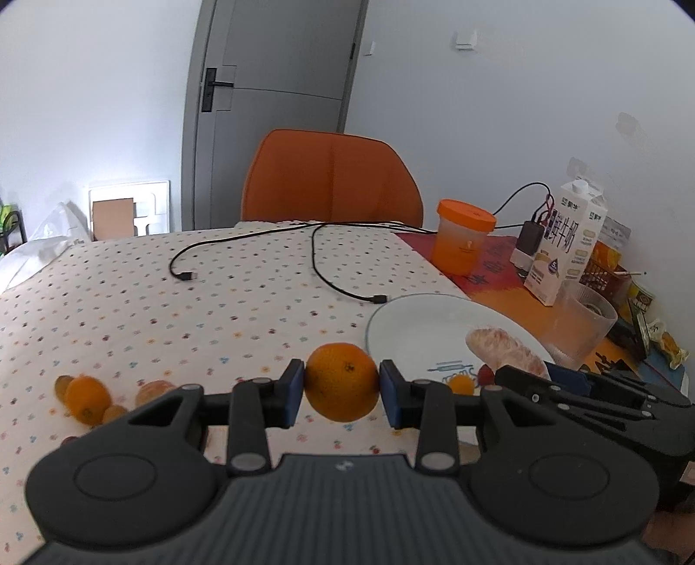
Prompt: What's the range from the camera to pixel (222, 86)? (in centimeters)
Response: Approximately 129.1cm.

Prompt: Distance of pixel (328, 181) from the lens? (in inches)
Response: Maybe 31.3in.

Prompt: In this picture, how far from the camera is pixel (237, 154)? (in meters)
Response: Close to 1.524m.

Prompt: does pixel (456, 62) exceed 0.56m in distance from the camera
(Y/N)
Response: Y

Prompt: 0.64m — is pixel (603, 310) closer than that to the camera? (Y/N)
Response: Y

